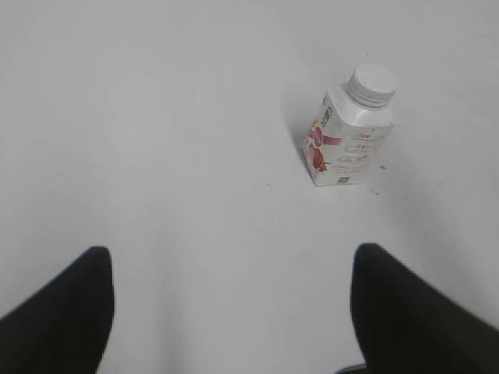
### After a quarter turn to the right, which edge would the bottle seen at <352, 125> be closer to, the top or bottom?
bottom

### If this photo were flipped horizontally, would the white cap seen at <371, 84> appear on the right or left side of the gripper?
left

### With x increasing rightward, is the step dx from the white cap seen at <371, 84> to the image centre positive?
no

